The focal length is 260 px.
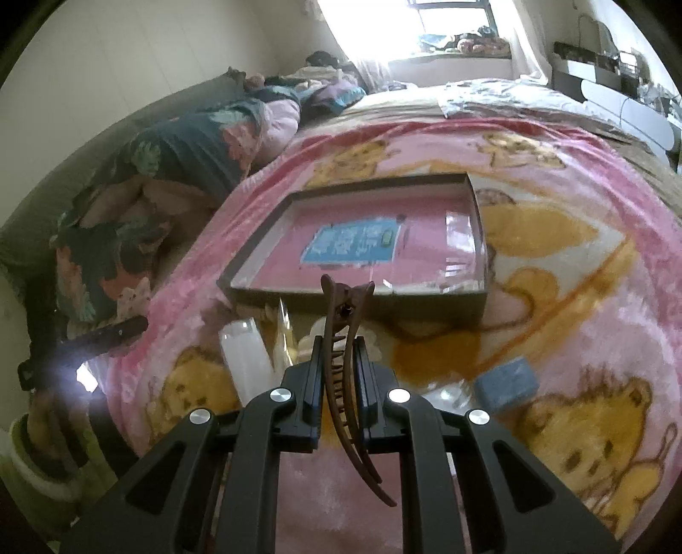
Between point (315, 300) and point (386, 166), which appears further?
point (386, 166)

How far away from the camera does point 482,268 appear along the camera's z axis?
21.1 cm

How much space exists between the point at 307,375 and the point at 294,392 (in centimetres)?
1.0

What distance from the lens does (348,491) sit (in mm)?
139

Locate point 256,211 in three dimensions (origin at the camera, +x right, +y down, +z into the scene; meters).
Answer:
(-0.177, -0.148, 0.532)

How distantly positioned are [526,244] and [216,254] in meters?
0.504

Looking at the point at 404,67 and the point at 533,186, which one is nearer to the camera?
the point at 533,186

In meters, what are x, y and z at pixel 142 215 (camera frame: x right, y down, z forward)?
(-0.545, -0.179, 0.560)

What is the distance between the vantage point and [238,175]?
0.592 meters

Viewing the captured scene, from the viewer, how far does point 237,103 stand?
65.2cm

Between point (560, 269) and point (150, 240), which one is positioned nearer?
point (560, 269)

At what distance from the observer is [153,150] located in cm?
43.6

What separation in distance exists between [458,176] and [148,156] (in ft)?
2.087

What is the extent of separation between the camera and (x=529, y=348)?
168mm

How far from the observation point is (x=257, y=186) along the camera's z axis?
61.1cm

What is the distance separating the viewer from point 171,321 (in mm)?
354

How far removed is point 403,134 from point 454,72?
228.9 centimetres

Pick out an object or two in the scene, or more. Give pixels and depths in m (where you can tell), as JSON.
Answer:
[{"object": "clear packet", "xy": [247, 362]}, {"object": "small blue box", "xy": [505, 383], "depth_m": 0.139}]
